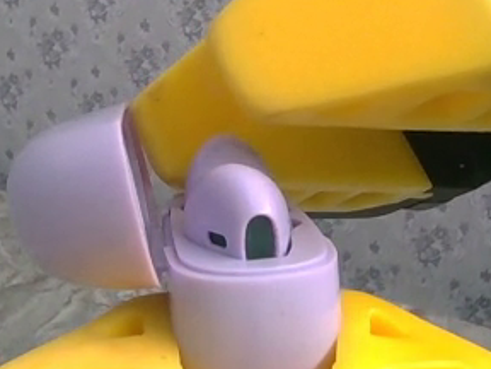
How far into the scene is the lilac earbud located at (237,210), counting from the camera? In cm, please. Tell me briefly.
The distance from the camera to the lilac earbud located at (237,210) is 7 cm.
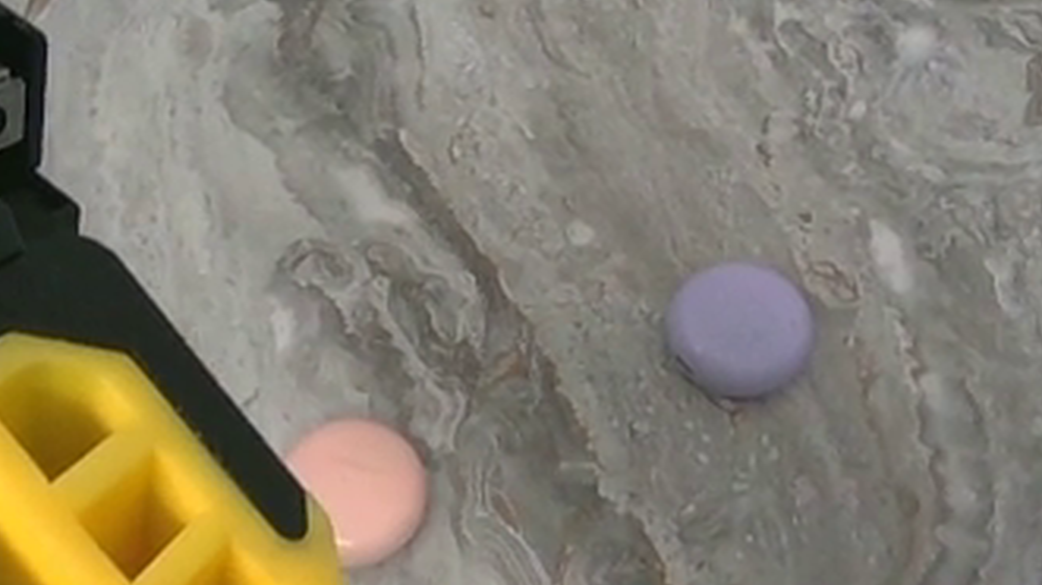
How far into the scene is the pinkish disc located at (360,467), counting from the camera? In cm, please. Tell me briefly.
The distance from the camera to the pinkish disc located at (360,467) is 39 cm.
